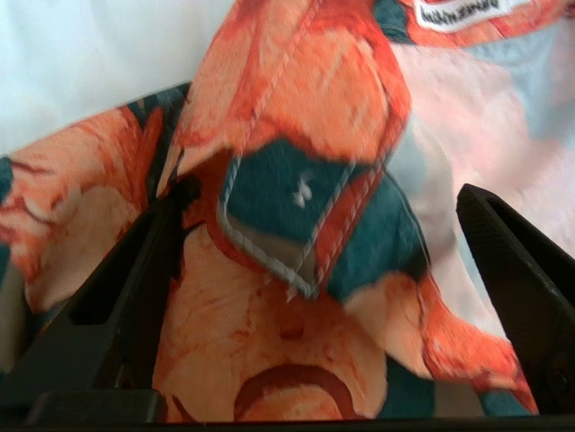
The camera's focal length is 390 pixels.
**Question:** What's the camera's distance to pixel (100, 21), in mm?
**Answer:** 143 millimeters

**Question:** What's the camera's distance to pixel (533, 101), in mm?
**Answer:** 195 millimeters

**Question:** What's the camera's distance to pixel (102, 87), in mm?
**Answer:** 138 millimeters

**Question:** What's the camera's distance to pixel (448, 110), in mm?
**Answer:** 177 millimeters

**Question:** What's the camera's distance to pixel (45, 109), in mm?
**Answer:** 131 millimeters

